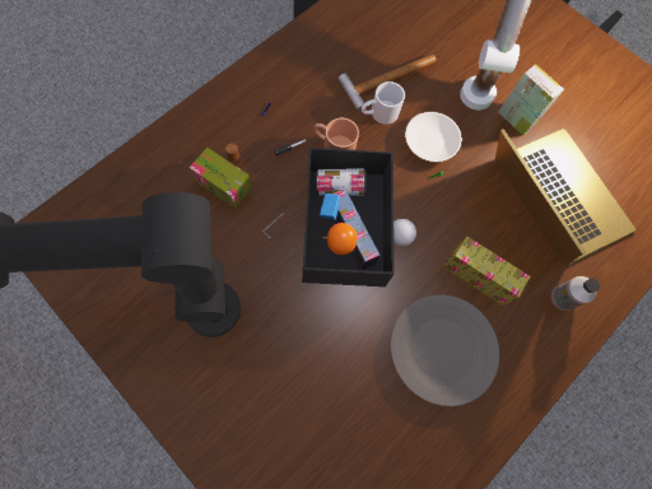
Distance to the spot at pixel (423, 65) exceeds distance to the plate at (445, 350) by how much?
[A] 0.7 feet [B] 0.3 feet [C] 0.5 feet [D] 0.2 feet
A
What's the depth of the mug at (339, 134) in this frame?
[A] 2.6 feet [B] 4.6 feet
B
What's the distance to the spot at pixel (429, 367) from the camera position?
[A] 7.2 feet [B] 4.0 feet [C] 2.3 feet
B
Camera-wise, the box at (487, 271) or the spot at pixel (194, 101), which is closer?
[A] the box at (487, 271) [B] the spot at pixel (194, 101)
A
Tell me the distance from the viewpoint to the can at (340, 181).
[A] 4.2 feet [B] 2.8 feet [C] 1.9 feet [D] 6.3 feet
A
